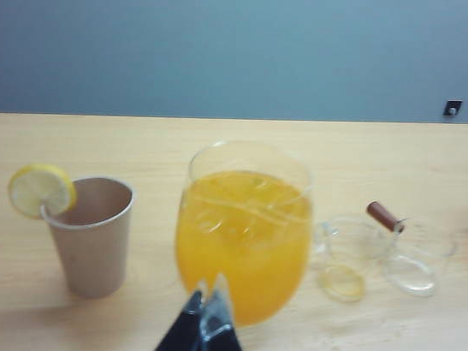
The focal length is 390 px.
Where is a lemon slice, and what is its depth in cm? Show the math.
Pixel: (41, 190)
Edges: (9, 197), (73, 182)
Apparent size = sqrt((73 - 9)**2 + (197 - 182)**2) = 66 px
Real size ~ 5.3 cm
Distance = focal length * real size / apparent size = 390 * 5.3 / 66 = 31.3 cm
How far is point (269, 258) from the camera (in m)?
0.187
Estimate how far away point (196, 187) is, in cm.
21.0
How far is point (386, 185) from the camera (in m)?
0.594
